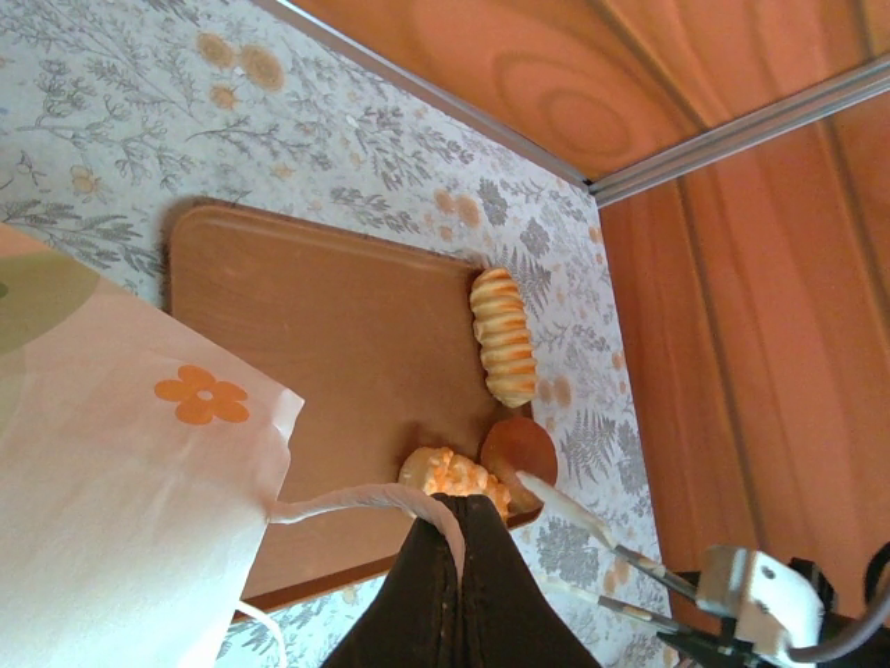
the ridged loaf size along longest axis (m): 0.147
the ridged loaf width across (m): 0.056
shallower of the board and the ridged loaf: board
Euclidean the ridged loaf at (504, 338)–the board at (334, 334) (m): 0.188
